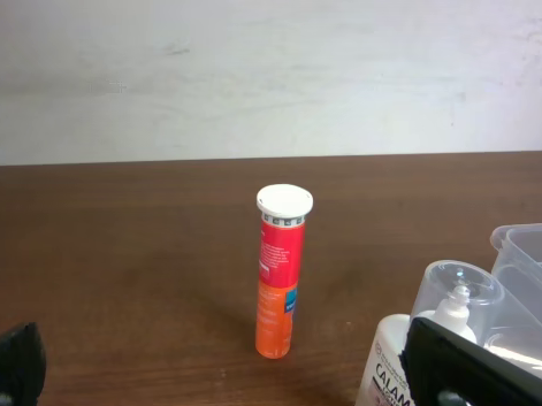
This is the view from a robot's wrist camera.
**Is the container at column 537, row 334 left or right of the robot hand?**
Right

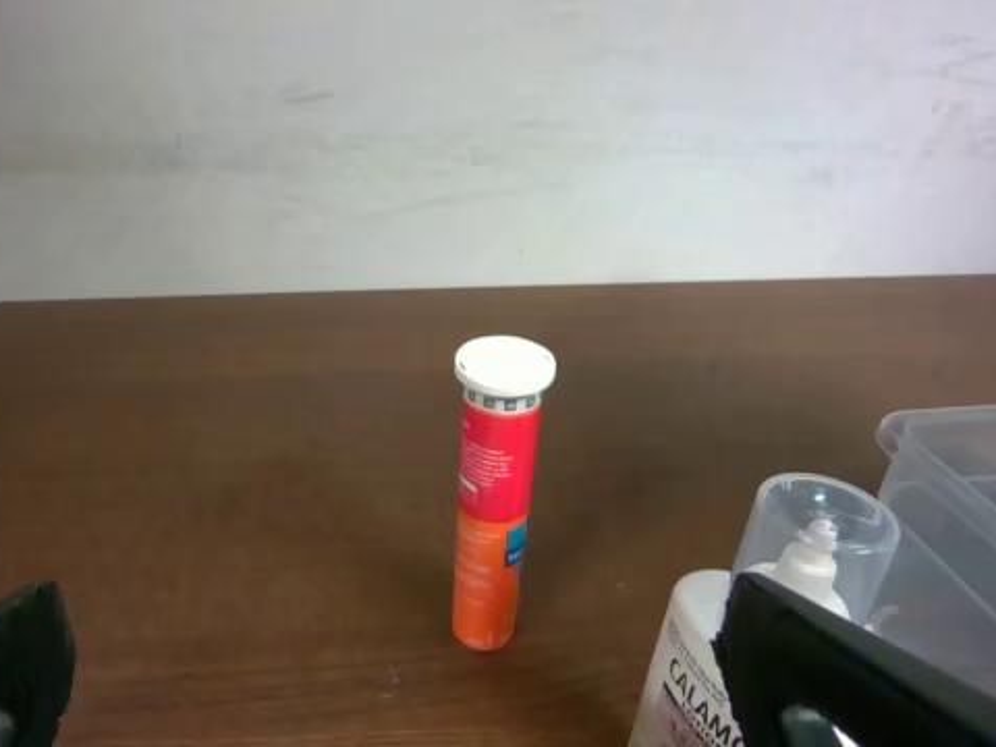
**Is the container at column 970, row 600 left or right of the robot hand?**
Right

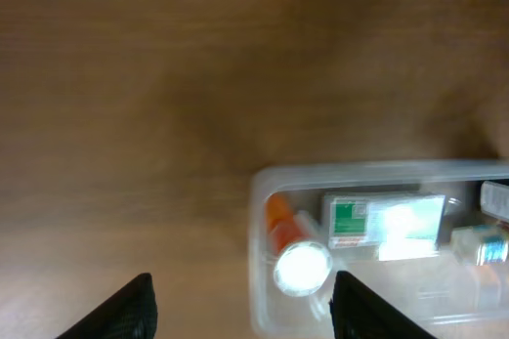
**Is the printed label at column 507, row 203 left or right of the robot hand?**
Right

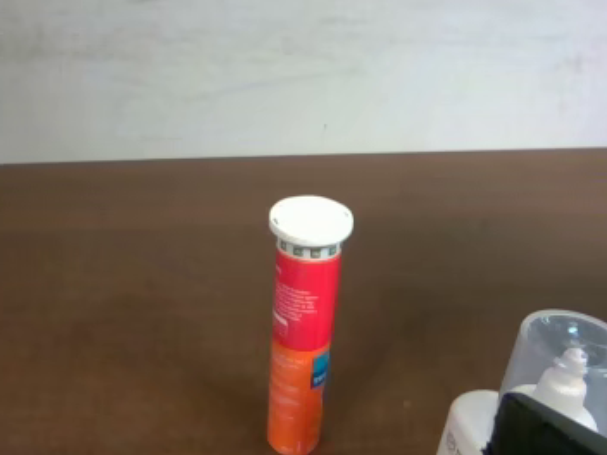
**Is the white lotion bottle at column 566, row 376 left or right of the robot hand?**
Right

